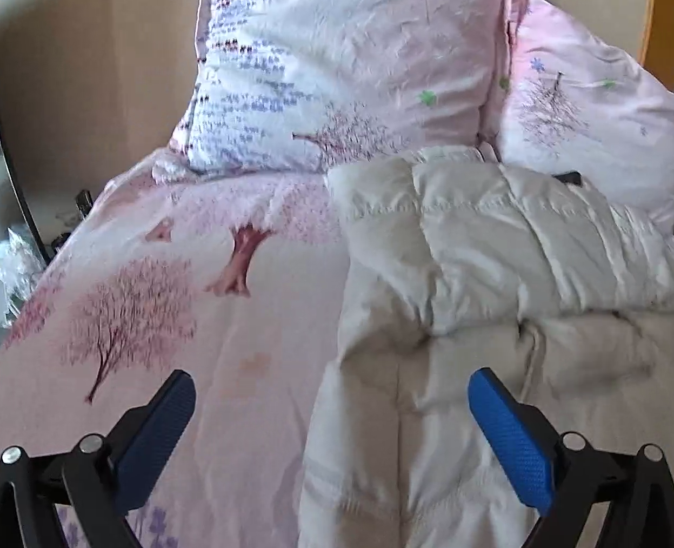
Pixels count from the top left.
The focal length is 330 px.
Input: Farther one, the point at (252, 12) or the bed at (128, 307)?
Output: I'd go with the point at (252, 12).
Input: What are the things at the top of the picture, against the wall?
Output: They are pillows in pale pink and white cases printed with trees.
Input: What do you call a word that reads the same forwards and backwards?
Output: A palindrome
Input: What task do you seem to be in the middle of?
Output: Folding a padded garment
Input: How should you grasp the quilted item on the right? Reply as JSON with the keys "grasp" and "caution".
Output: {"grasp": "pinch a loose edge of the fabric between both fingers", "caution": "lift gently and avoid catching the sheet underneath"}
